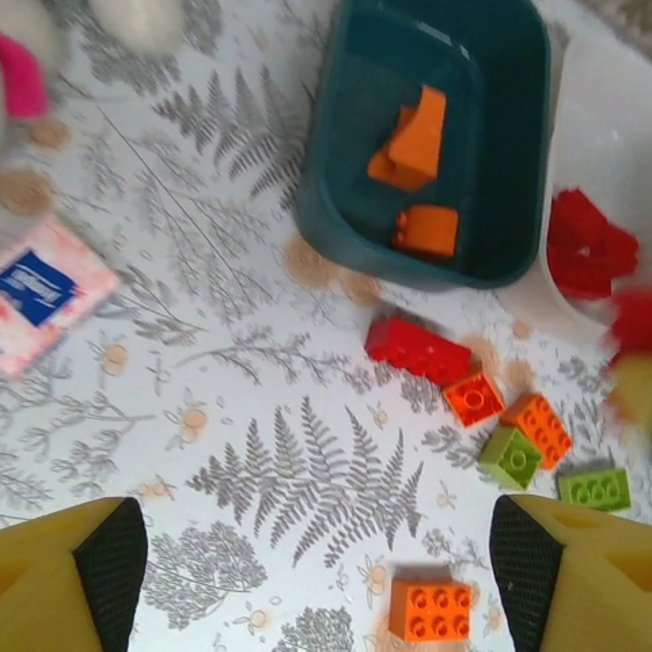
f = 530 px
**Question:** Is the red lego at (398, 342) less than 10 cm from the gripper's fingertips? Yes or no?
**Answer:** No.

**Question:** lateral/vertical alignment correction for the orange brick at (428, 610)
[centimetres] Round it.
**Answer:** Correction is 7 cm to the right and 23 cm down.

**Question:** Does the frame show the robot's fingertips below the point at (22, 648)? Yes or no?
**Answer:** No.

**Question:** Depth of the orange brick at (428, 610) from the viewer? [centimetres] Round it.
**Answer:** Roughly 32 cm from the viewpoint.

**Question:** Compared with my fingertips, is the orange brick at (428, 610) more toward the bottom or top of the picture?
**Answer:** The orange brick at (428, 610) is closer to the bottom edge than the fingertips.

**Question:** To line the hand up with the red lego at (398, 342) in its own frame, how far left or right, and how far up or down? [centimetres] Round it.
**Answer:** In the tool frame, pointing the fingers straight at the red lego at (398, 342) calls for a shift of 5 cm to the right and 8 cm down.

